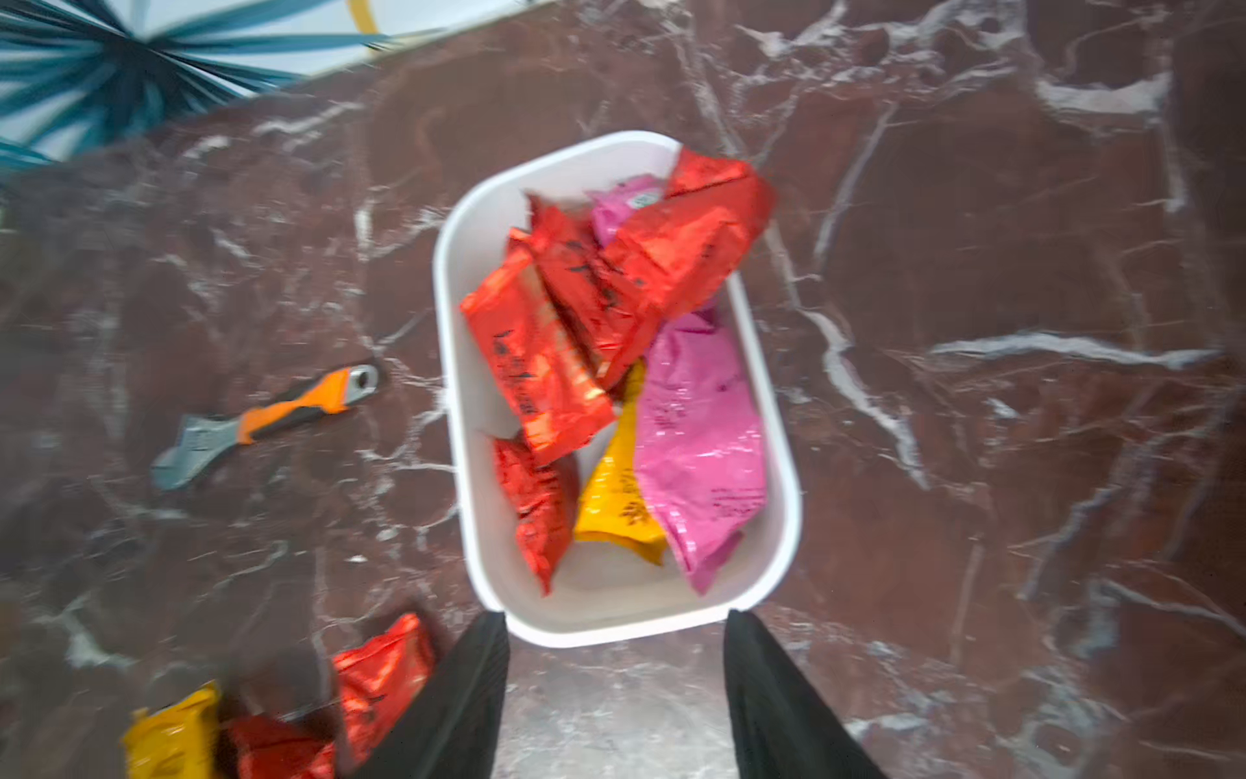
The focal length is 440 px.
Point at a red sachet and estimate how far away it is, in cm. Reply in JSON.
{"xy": [681, 245], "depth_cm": 19.8}
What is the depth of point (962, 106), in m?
0.281
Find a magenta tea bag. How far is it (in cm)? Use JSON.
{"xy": [698, 423], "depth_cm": 20.5}
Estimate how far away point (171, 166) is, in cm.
43.3
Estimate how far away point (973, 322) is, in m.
0.255
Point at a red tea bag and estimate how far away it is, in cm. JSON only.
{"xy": [560, 404], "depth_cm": 23.6}
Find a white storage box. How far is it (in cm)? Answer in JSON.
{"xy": [616, 598], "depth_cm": 24.1}
